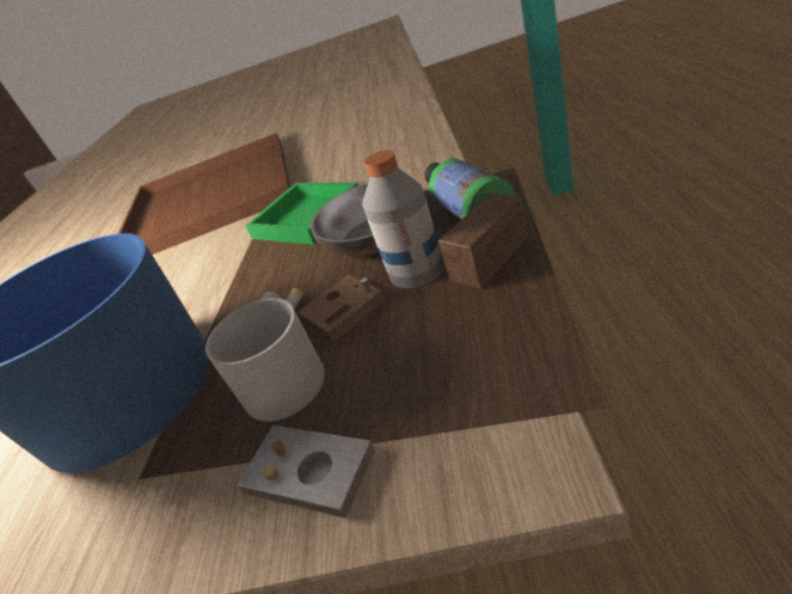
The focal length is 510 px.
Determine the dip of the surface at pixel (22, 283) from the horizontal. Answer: 89 deg
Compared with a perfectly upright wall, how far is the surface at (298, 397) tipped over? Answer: 1 deg
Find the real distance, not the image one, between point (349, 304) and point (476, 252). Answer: 14 cm
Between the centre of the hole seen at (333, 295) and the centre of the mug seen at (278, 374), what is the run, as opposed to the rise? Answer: 11 cm
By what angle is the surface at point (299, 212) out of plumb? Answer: 90 deg
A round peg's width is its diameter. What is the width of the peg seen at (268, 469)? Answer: 1 cm
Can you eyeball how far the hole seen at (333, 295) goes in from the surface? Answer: 1 cm
